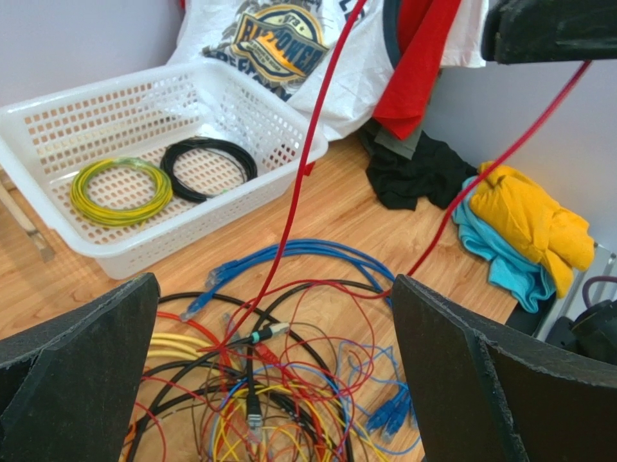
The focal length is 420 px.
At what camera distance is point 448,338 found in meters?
0.10

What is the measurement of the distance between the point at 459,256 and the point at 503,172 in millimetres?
169

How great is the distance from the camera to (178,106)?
0.63m

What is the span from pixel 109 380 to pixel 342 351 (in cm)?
39.3

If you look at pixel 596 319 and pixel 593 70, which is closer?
pixel 596 319

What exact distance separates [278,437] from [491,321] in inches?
13.49

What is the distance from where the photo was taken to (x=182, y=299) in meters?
0.47

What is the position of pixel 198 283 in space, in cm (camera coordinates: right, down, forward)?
(-13.0, 6.2, 48.5)

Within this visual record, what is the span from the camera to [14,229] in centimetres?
47.0

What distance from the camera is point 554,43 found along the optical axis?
10.3cm

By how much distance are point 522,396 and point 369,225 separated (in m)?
0.55

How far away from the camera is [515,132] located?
0.69 metres

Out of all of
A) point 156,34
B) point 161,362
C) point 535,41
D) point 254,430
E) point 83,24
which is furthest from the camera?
point 156,34

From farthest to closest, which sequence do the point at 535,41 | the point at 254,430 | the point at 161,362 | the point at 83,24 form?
the point at 83,24 → the point at 161,362 → the point at 254,430 → the point at 535,41

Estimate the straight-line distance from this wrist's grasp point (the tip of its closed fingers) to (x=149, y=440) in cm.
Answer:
29.8

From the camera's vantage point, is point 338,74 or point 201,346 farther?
point 338,74

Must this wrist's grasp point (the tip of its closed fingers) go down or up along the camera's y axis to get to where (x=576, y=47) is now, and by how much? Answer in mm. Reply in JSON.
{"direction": "up", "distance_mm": 64}

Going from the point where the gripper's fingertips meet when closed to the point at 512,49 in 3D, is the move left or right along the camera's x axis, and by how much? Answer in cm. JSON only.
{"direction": "right", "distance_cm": 6.2}

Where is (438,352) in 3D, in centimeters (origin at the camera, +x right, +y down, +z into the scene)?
(3.3, 3.1, 10.9)

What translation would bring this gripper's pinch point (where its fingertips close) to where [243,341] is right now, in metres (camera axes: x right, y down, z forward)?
(-0.054, 0.091, 0.269)

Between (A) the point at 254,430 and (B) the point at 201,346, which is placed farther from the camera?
(B) the point at 201,346

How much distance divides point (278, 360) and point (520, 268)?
14.93 inches

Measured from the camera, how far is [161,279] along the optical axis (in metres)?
0.48

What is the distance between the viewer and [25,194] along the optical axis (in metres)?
0.38

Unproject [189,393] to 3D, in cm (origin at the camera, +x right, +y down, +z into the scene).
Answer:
(-11.1, 15.1, 37.7)

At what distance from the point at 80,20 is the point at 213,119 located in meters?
0.23

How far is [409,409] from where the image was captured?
44.4cm
